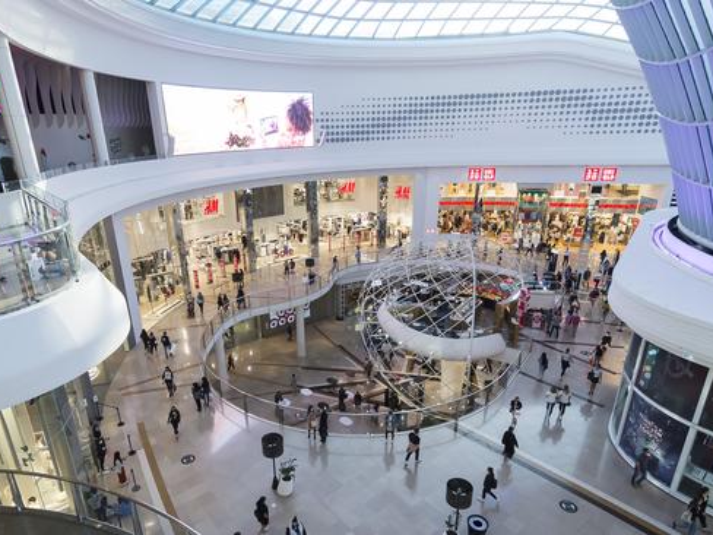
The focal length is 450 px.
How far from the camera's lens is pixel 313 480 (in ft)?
35.4

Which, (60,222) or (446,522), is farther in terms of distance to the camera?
(446,522)

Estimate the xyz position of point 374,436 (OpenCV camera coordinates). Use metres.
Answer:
(0.46, 4.62, 12.48)

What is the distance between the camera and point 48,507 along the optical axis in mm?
6803

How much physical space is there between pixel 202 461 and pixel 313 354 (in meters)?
11.2

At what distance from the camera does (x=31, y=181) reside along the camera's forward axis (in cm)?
958

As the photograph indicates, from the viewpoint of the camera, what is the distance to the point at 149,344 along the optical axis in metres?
16.2

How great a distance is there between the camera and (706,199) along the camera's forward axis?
12.0 meters

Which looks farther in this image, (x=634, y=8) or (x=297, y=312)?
(x=297, y=312)

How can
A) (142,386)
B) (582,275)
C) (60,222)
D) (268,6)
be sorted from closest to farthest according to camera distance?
(60,222)
(142,386)
(268,6)
(582,275)

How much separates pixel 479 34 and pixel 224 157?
52.6 feet

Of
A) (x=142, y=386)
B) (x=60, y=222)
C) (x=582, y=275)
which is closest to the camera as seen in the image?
(x=60, y=222)

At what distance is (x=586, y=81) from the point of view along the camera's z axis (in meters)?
25.8

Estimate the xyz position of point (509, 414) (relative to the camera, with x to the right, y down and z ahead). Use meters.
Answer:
(4.50, 4.39, 14.00)

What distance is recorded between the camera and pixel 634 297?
10.5m

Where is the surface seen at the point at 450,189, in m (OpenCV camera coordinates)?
(6.16, -5.21, 30.83)

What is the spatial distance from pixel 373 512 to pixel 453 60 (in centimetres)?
2371

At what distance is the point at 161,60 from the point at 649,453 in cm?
2100

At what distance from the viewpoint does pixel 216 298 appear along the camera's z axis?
2080cm

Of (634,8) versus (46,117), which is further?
(46,117)

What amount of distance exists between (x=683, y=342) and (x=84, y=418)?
13.0m

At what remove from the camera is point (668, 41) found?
10732 mm

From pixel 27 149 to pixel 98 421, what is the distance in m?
7.62
